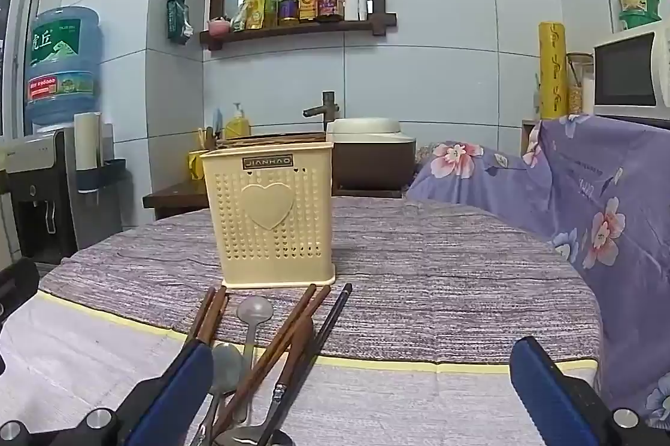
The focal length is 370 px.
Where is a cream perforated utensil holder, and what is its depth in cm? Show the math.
Location: (268, 194)
Edges: (212, 218), (331, 213)
Span in the image = √((331 - 212)² + (218 - 213)²) = 119 px
True span ≈ 13.0 cm
Depth = focal length × true span / span in the image = 370 × 13.0 / 119 = 40.4 cm
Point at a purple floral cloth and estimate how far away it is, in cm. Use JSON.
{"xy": [624, 191], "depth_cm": 61.5}
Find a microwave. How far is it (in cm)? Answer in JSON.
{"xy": [640, 61], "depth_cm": 62.5}
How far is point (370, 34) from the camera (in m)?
1.240
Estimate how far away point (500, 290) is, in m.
0.379
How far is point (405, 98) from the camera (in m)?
1.308
